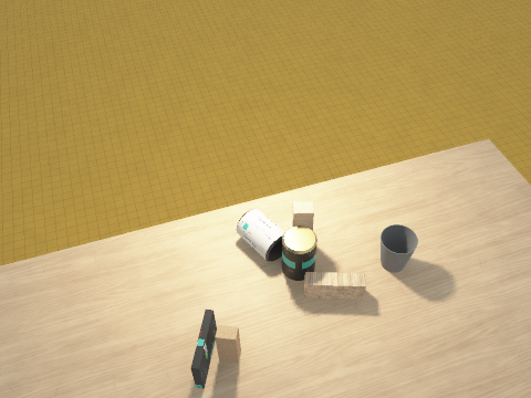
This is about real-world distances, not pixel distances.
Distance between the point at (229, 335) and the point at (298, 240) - 9.8 inches
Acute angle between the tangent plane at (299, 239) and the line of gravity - 90 deg
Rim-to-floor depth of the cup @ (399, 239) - 3.2 inches
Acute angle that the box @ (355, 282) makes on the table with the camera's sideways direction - 3 deg
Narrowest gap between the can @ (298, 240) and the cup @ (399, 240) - 5.4 inches
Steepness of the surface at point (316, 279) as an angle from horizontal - 1 deg
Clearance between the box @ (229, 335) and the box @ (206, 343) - 0.7 inches
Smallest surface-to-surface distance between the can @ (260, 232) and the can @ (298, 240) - 0.4 inches
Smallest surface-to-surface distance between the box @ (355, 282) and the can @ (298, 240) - 0.4 inches
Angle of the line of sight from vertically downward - 42 deg
